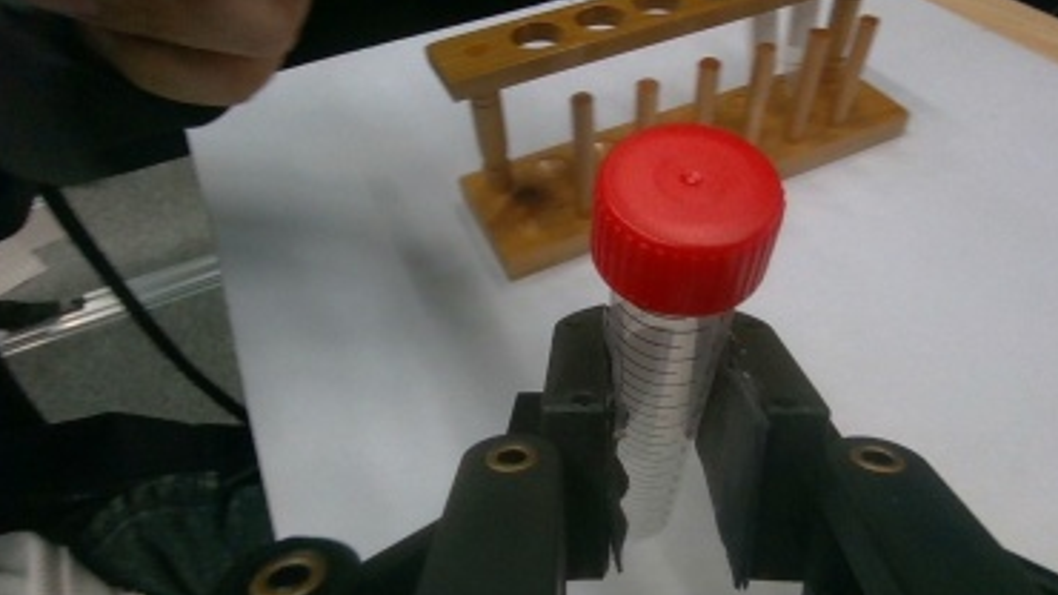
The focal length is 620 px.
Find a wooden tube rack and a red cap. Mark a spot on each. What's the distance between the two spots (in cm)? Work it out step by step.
Wooden tube rack: at (819, 115), depth ≈ 33.4 cm
Red cap: at (687, 193), depth ≈ 6.4 cm
Difference in the image plane ≈ 15.0 cm
Depth difference = 33.4 − 6.4 = 27.0 cm
Distance = √(difference in the image plane² + depth difference²) = √(15.0² + 27.0²) = 30.9 cm
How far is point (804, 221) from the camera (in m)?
0.31
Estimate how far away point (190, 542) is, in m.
0.27
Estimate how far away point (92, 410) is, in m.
1.04
